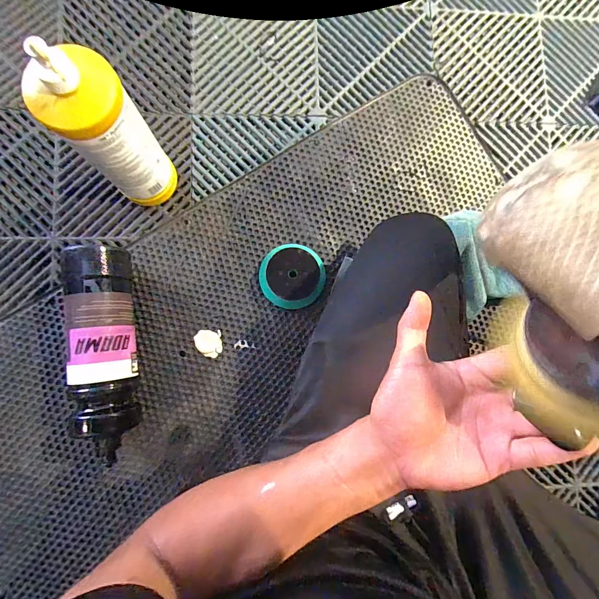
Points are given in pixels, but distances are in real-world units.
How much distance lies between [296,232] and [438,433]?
1.167 ft

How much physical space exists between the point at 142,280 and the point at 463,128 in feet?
1.844

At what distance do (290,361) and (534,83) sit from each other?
0.628 metres

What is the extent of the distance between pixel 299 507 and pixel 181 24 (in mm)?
681

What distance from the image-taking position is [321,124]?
1.775 feet

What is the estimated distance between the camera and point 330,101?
542 mm

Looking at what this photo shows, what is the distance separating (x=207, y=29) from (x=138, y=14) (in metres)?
0.109

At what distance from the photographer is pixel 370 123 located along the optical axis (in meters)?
0.538

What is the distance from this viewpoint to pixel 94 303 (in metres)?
0.412

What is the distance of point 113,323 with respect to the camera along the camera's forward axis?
0.431 m

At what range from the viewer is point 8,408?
46.3 cm

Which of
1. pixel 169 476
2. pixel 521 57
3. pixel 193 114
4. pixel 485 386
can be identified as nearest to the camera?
pixel 485 386

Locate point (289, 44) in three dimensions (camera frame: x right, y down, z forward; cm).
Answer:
(-1.6, -41.2, 54.4)

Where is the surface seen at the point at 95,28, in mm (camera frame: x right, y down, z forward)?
(-318, -422, 526)

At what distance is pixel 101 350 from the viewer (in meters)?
0.411

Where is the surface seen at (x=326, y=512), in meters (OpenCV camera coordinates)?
(0.021, 0.165, 0.261)

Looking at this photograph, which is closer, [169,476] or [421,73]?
[169,476]

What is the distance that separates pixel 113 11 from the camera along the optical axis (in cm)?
53.1

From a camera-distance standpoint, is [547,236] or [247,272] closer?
[547,236]

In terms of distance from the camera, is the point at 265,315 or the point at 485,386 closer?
the point at 485,386

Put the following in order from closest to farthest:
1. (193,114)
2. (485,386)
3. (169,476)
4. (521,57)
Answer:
(485,386) < (169,476) < (193,114) < (521,57)

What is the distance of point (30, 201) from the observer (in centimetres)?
50.1

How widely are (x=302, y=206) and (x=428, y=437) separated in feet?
1.250
